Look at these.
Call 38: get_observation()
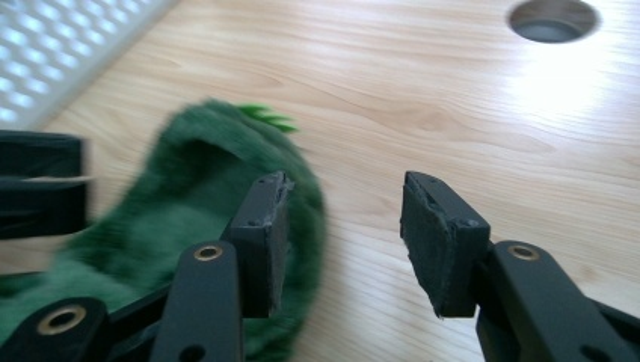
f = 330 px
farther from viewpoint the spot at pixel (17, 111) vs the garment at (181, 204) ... spot at pixel (17, 111)
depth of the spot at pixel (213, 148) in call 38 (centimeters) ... 16.0
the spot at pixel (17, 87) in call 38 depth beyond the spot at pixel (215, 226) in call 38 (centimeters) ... 6.4
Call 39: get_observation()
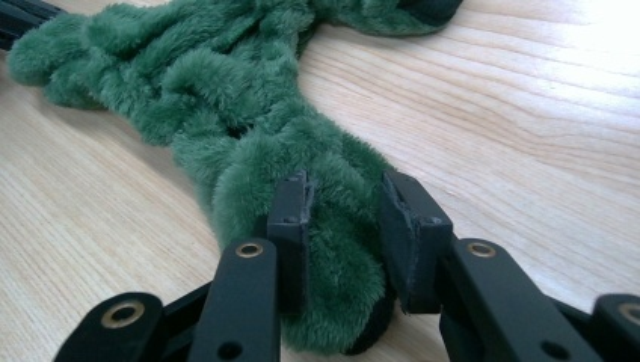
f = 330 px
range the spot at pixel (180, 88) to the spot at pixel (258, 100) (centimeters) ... 3.8
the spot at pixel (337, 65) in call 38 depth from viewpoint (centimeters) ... 22.7
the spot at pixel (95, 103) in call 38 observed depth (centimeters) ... 25.9
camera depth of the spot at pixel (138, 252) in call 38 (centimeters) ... 16.4
